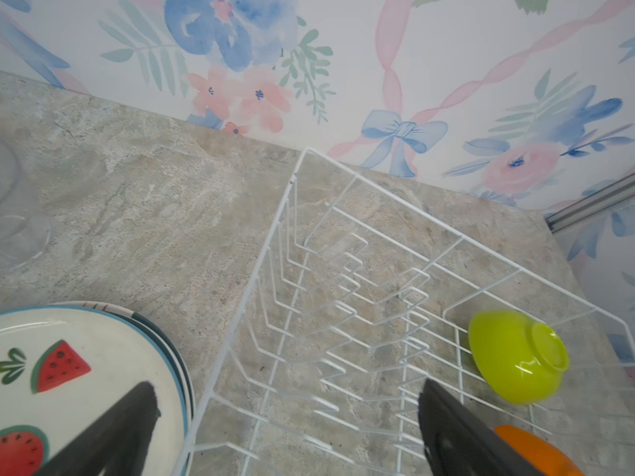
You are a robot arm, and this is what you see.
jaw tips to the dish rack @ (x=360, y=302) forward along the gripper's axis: 22.4 cm.
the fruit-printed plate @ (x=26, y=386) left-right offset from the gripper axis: 18.7 cm to the left.
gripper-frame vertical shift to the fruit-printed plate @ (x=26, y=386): 8.7 cm down.
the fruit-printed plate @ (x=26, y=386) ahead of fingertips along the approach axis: 7.1 cm.
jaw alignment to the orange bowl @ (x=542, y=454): 25.9 cm to the right, 21.4 cm down.
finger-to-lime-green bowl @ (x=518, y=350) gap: 35.9 cm.
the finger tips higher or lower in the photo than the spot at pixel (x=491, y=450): Higher.
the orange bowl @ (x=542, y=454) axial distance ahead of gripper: 8.9 cm.
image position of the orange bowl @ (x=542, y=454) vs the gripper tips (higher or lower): Lower.
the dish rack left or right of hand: Right.
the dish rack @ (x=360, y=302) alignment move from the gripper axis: 9.9 cm to the right, 14.1 cm down.
